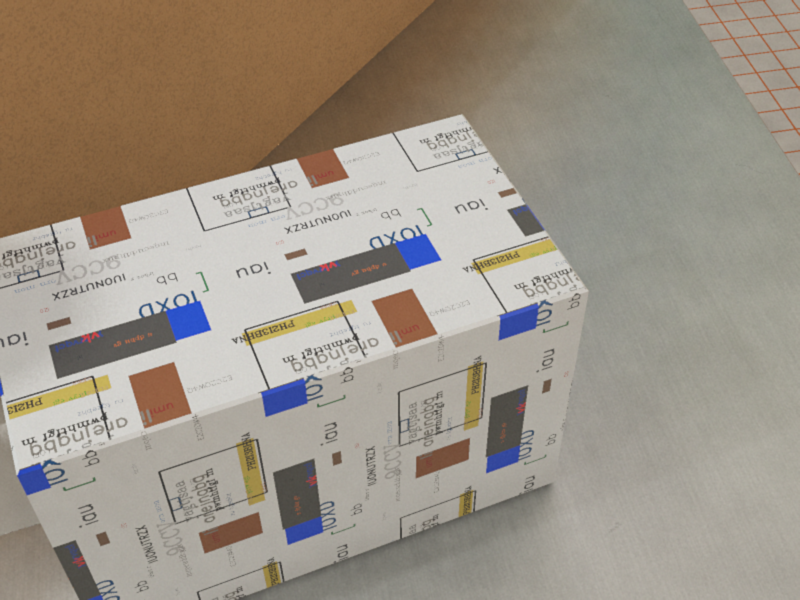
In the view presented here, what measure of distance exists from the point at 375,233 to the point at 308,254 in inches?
0.66

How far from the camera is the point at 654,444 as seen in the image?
30.9cm

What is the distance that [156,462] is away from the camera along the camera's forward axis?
0.733 ft

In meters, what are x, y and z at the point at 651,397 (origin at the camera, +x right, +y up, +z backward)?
(0.075, -0.029, -0.320)

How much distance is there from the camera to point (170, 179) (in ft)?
1.146

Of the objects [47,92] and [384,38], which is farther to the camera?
[384,38]

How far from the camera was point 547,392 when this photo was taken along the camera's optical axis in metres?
0.264

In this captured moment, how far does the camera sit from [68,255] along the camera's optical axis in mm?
248

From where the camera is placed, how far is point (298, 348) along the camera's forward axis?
9.02 inches

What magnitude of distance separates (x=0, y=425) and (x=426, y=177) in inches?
5.85

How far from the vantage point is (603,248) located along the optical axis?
361 millimetres

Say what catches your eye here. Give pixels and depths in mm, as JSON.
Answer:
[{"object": "box", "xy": [285, 365], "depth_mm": 226}]

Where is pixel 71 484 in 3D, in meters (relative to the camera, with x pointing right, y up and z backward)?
(-0.066, -0.037, -0.218)

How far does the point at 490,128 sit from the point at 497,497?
16.2 cm

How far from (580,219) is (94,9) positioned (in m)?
0.173

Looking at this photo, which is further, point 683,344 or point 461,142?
point 683,344

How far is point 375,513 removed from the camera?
0.897 ft
